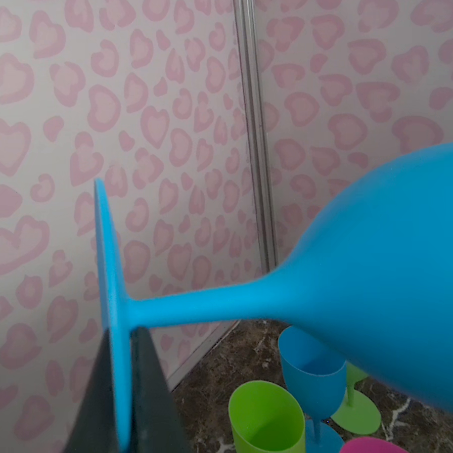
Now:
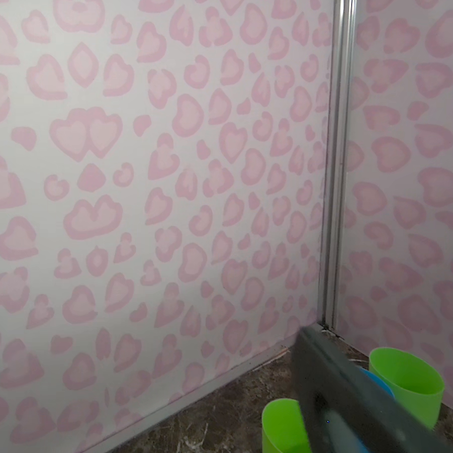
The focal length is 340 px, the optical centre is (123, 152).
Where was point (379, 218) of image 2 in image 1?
[301, 170]
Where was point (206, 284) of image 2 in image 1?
[154, 278]
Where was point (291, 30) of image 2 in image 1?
[193, 0]
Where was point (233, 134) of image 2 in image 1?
[155, 118]
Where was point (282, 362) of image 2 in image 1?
[239, 330]
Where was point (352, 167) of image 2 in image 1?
[271, 127]
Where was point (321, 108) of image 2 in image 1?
[234, 75]
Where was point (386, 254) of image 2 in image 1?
[312, 202]
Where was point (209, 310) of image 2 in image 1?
hidden
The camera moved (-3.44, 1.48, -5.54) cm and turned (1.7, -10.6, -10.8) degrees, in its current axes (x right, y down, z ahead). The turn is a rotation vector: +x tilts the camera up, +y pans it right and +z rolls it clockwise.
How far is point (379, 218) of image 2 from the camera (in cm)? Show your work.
Same point in image 1: (301, 170)
Lens distortion: small
Without the rotation = (301, 170) rotated by (-1.7, 10.6, 10.8) degrees = (383, 227)
Shift in y = 227 − 218 = 9 px, too small to triangulate
Estimated depth ≈ 75.0 cm
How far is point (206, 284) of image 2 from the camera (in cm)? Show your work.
Same point in image 1: (154, 278)
Lens distortion: small, but non-square pixels can throw off triangulation
Estimated depth ≈ 67.8 cm
